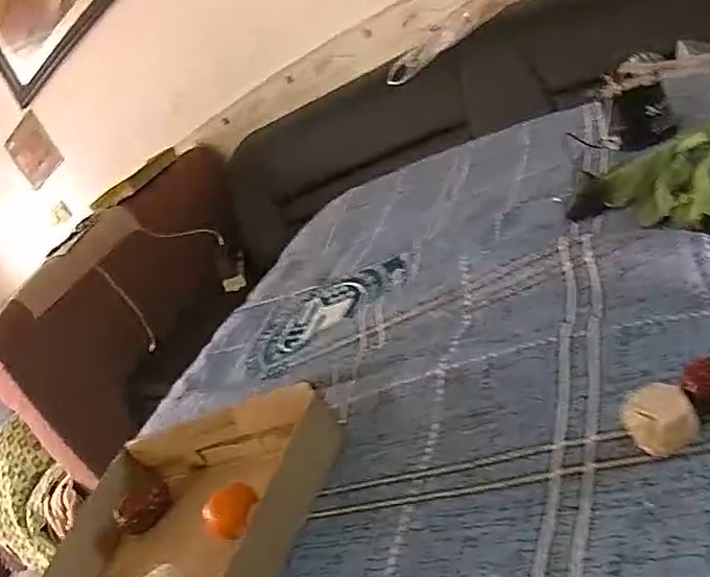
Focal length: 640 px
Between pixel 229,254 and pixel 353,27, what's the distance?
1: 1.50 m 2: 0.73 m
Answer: 2
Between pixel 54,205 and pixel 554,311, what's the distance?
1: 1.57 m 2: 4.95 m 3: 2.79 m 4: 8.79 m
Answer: 3
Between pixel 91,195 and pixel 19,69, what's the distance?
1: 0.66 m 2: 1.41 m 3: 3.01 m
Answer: 1
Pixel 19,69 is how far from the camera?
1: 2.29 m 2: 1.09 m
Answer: 1
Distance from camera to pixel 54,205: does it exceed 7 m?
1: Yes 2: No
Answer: 2
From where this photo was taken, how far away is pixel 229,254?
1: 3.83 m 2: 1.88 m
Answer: 2
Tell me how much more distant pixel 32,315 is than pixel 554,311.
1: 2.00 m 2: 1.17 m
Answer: 2
